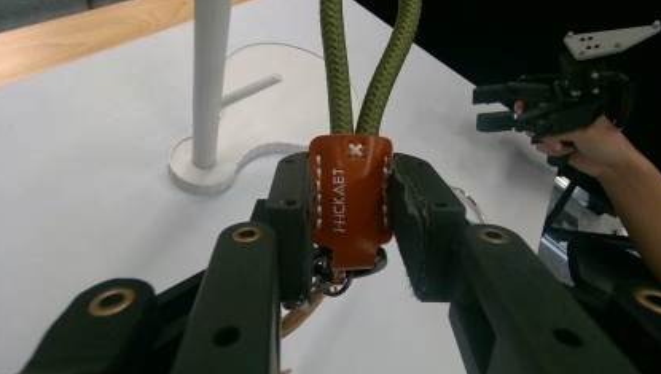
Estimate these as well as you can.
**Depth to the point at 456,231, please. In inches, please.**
Roughly 3.0 in.

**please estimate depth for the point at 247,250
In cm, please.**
It's 6.8 cm away.

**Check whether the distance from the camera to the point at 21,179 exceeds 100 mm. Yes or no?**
yes

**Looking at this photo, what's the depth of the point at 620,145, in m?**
Roughly 0.390 m.

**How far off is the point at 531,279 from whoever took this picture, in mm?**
Looks like 60 mm.

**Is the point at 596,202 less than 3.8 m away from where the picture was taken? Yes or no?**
yes

